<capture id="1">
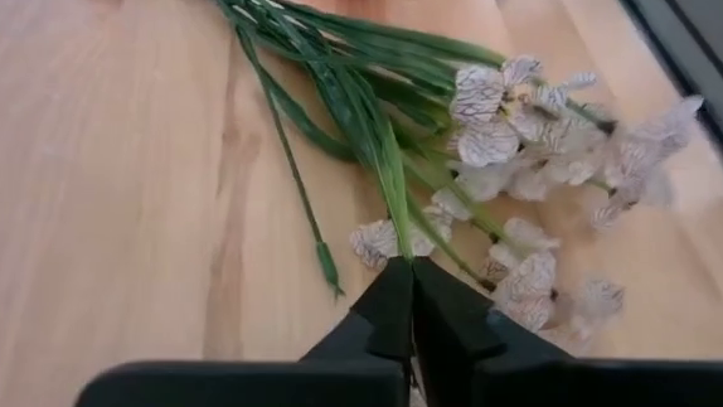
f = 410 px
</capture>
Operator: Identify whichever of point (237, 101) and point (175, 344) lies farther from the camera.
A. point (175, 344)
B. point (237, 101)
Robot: B.
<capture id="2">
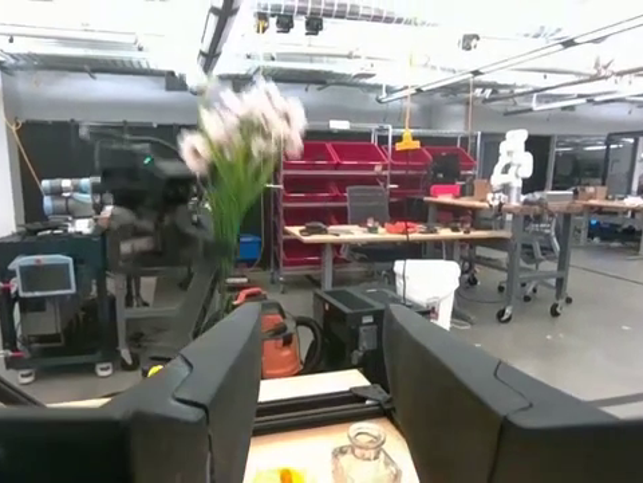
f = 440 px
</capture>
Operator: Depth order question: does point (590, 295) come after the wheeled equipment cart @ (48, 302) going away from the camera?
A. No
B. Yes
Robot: B.
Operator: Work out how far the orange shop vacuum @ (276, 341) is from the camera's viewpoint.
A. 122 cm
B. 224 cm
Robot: B.
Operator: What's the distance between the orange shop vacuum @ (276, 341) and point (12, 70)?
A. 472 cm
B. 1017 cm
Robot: A.
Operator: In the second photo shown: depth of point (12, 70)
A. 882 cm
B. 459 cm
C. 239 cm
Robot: B.
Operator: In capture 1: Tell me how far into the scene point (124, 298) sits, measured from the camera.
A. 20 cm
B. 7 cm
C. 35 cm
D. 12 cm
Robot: D.
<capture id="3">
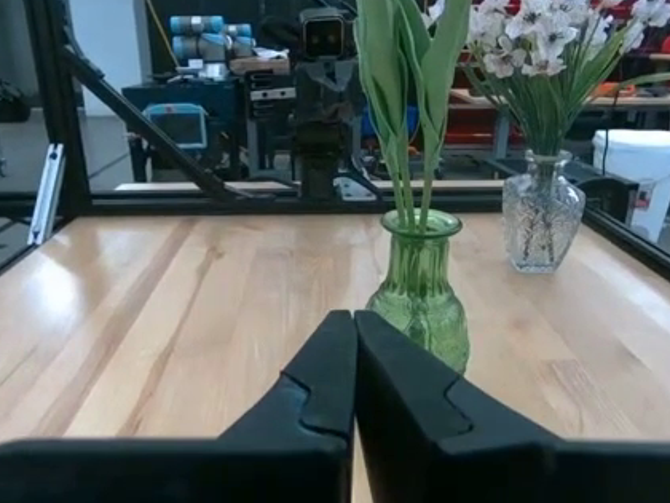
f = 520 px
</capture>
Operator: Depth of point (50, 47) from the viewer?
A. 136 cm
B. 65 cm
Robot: B.
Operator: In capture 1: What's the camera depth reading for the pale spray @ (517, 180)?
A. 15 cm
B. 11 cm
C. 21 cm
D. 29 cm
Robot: A.
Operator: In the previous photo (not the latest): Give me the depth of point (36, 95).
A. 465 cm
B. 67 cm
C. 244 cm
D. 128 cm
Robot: A.
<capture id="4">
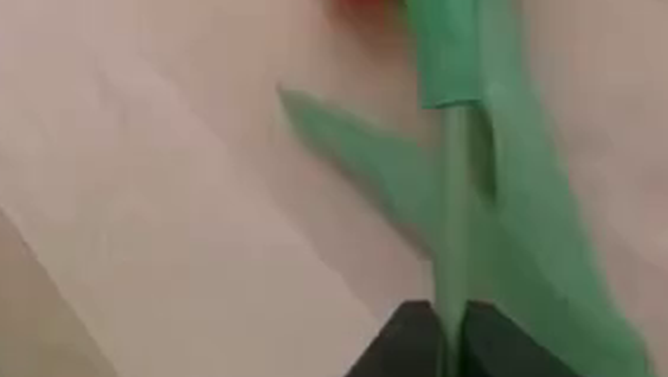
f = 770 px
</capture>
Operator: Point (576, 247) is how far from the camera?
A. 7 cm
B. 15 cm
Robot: B.
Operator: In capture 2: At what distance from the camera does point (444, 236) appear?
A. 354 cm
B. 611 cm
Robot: A.
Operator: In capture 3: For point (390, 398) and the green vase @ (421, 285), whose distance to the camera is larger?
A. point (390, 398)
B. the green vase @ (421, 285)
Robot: B.
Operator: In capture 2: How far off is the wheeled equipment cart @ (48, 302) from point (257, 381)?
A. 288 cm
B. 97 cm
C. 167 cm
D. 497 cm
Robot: A.
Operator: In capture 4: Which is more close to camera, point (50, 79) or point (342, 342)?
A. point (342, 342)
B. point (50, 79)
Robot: A.
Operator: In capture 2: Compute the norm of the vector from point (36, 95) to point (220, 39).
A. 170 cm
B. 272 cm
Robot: B.
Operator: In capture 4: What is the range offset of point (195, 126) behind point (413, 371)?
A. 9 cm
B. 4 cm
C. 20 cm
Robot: A.
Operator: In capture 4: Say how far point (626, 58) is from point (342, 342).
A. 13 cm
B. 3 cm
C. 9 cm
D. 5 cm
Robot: C.
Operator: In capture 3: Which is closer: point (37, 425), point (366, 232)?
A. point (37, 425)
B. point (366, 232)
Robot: A.
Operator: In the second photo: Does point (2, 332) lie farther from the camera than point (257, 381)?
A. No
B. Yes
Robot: B.
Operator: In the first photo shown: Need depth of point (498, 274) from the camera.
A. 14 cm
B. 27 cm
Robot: A.
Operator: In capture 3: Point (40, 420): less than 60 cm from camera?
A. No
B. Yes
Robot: B.
